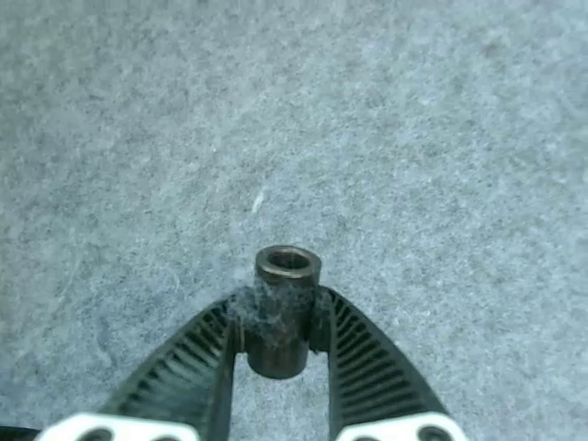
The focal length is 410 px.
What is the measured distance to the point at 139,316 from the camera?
19.7 cm

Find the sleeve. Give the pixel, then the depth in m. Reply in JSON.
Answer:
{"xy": [283, 308], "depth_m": 0.109}

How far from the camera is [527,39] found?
0.182 m

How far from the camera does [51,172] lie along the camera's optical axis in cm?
21.7

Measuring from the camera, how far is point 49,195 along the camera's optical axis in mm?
216

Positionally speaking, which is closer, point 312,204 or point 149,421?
point 149,421

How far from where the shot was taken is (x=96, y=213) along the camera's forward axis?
209 millimetres

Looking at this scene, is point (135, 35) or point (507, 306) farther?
point (135, 35)

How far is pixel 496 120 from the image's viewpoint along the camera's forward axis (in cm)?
17.9

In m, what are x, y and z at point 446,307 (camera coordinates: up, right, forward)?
(-0.036, 0.059, 0.172)

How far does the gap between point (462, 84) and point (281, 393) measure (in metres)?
0.157

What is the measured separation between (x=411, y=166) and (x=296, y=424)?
122mm

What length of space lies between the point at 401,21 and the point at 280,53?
0.058 m

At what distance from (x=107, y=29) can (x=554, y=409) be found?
276 millimetres

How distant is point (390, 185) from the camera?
18.4 centimetres

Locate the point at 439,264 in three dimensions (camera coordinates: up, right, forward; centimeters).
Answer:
(-1.8, 5.7, 17.6)

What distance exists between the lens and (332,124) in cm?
19.3
